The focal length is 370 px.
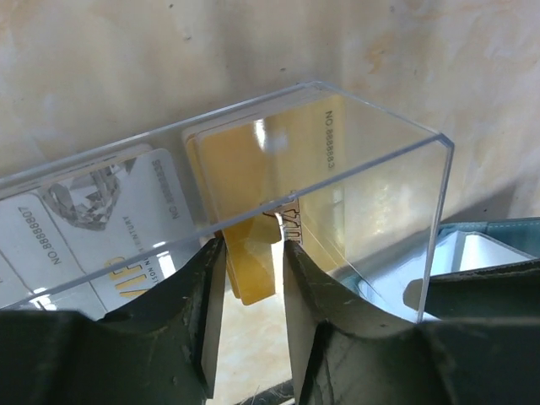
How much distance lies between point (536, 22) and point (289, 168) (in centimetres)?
13.8

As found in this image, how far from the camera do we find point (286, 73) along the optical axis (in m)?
0.13

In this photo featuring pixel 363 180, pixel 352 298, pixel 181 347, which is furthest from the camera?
pixel 363 180

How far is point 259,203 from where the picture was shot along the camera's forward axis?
137mm

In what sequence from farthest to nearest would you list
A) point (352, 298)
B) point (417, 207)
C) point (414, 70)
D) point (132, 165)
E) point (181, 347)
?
point (417, 207), point (414, 70), point (132, 165), point (352, 298), point (181, 347)

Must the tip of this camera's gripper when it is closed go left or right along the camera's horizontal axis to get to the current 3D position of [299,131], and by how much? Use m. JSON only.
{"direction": "right", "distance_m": 0.018}

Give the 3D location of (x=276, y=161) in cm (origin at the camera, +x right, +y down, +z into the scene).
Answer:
(0.2, -1.5, 13.5)

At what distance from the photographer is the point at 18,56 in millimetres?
98

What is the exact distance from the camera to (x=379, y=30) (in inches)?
5.56

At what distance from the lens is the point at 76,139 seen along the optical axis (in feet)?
0.38

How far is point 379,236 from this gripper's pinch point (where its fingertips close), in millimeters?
91

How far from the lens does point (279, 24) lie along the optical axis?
4.88 inches

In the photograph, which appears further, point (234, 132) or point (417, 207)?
point (417, 207)

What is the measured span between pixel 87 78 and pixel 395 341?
11.1 centimetres

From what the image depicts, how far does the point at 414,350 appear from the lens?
0.116ft

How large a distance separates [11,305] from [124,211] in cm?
5.3

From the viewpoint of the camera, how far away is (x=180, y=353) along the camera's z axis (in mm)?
63

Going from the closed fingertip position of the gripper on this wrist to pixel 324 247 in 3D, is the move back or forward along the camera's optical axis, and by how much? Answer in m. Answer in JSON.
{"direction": "forward", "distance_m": 0.045}

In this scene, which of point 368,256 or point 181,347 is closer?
point 181,347

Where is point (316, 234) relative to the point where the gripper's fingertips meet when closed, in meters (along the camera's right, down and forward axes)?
(0.031, -0.003, 0.037)

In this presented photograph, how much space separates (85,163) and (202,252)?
0.164 ft

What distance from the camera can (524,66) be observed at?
18.4 centimetres

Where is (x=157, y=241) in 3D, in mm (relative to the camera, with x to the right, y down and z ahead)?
(-44, 15, 139)

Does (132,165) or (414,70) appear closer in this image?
(132,165)

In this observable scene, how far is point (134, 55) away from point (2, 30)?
0.114 feet

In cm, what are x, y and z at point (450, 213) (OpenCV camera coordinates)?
(10.8, 0.6, 22.5)

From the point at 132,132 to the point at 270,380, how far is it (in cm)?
19.3
